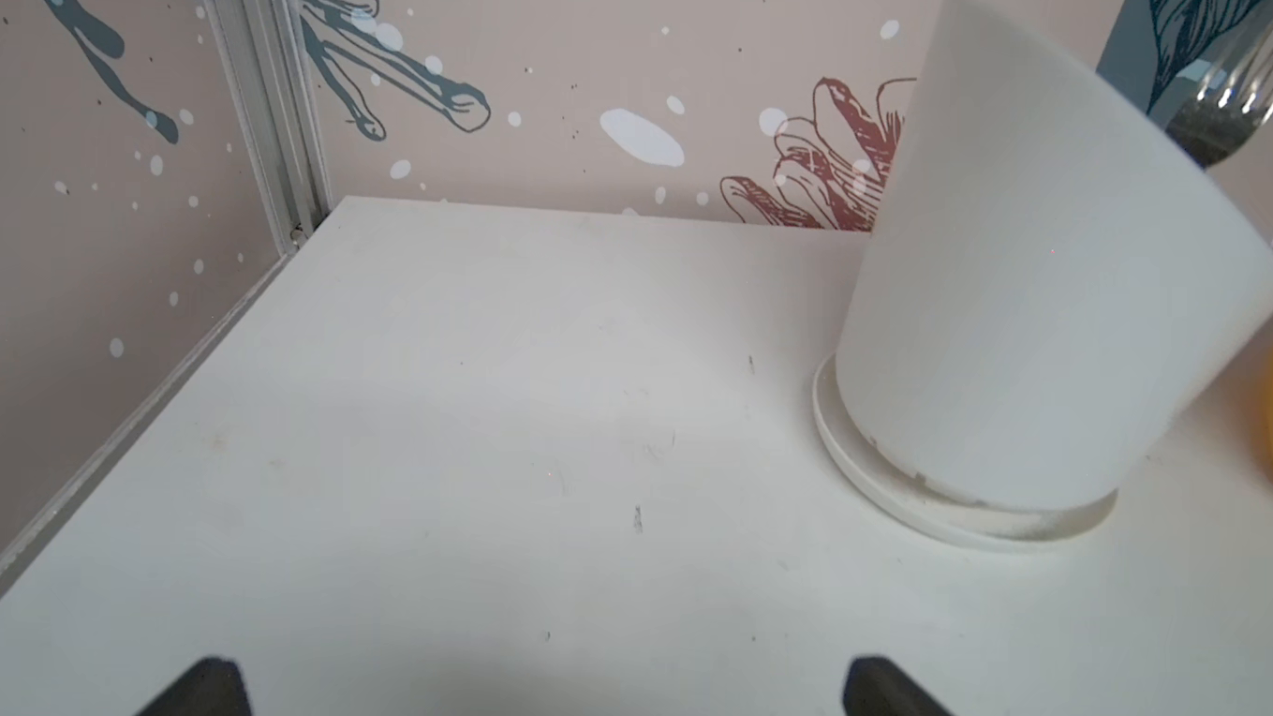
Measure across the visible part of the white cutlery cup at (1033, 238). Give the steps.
Physical size: about 13.4 cm
Opposite edges: (861, 432), (1144, 115)
Size in pixels = sqrt((1144 - 861)^2 + (432 - 115)^2) = 425 px
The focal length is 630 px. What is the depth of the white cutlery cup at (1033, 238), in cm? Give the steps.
Depth = focal length * physical size / size in pixels = 630 * 13.4 / 425 = 19.9 cm
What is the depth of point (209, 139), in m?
0.409
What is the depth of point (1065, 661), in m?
0.216
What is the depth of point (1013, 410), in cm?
20.6
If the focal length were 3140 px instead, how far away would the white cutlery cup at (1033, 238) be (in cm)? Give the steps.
Depth = focal length * physical size / size in pixels = 3140 * 13.4 / 425 = 99.0 cm
